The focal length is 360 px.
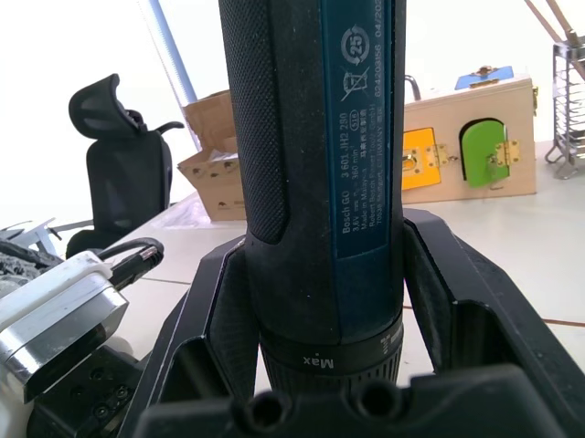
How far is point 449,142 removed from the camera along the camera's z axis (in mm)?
391

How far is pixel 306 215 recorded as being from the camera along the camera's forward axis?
0.223 ft

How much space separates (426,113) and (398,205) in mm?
347

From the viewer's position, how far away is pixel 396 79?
6.5 cm

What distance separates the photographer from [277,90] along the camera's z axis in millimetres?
62

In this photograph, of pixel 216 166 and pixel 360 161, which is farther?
pixel 216 166

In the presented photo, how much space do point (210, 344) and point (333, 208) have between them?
3.3 cm

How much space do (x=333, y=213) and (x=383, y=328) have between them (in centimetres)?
3.1

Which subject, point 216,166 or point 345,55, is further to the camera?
point 216,166

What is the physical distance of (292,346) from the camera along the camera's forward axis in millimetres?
81

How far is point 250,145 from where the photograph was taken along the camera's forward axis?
0.069 meters

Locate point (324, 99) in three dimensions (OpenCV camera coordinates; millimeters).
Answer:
(5, -20, 61)

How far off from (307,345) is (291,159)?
4.2 cm

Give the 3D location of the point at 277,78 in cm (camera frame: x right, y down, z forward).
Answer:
(-0.3, -2.4, 6.1)

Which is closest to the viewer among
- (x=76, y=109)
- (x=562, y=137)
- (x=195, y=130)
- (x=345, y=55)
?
(x=345, y=55)

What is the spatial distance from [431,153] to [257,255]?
0.371m

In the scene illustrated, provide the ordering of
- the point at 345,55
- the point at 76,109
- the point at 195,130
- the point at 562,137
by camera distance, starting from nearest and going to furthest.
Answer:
the point at 345,55 < the point at 562,137 < the point at 195,130 < the point at 76,109

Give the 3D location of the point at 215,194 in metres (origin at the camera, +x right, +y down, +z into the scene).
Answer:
(-0.125, -0.035, 0.561)

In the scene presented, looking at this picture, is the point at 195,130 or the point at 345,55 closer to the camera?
the point at 345,55

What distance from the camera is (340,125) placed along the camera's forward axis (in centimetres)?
6.2

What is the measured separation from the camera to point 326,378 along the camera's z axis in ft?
0.271

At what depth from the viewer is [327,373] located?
0.269 ft
